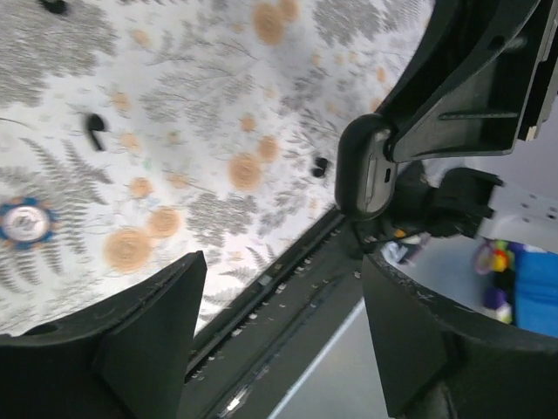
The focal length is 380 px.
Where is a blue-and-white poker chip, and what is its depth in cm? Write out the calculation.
Position in the image: (24, 217)
Edges: (25, 197), (25, 249)
Size in pixels = 249 − 197 = 52 px
Actual size ≈ 3.9 cm
Distance = focal length × actual size ÷ size in pixels = 380 × 3.9 ÷ 52 = 28.5 cm
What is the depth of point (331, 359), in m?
0.516
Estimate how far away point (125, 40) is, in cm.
32.8
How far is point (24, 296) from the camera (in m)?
0.288
